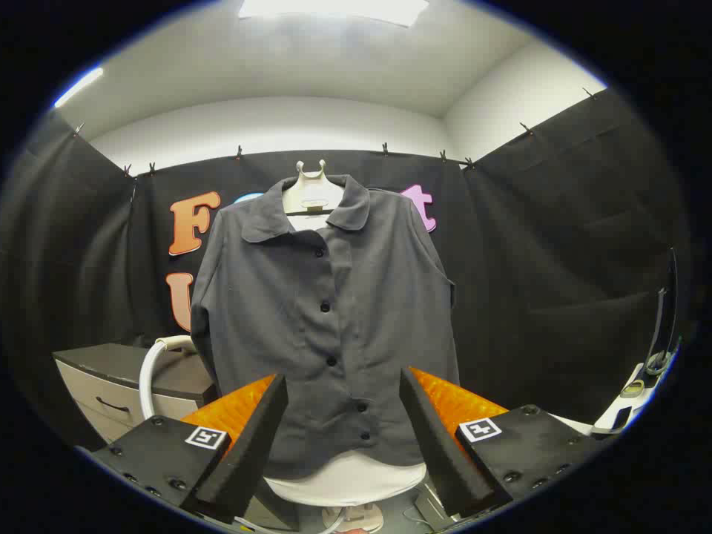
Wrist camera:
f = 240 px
1. Tell me by how much the black cloth wall at (549, 260) is farther from the camera than the dark grey buttoned shirt at (319, 325). Answer in millimetres. Leave out the unit.
522
2. Range to the spot at pixel (283, 260)? Answer in millimetres. Leave out the unit.
391
3. how far away is the black cloth wall at (549, 260) from the white curved hose at (147, 379)
Answer in millimetres. Leave out the unit.
1469
4. Give me the depth of the white curved hose at (147, 379). Answer in millimetres. Leave out the unit.
276
5. Work out how far the spot at pixel (193, 304) is from the camera's viewpoint. Answer in millimetres. Leave out the unit.
310
6. what depth is the spot at pixel (463, 230) at
Answer in millimetres. Leave out the unit.
1181
7. Judging from the image, how far is the spot at pixel (463, 230) from the dark grey buttoned shirt at (319, 325)? Answer in millimetres. Leave out the unit.
1079
8. what depth is the spot at pixel (466, 394) at
Answer in millimetres. Leave out the unit.
98
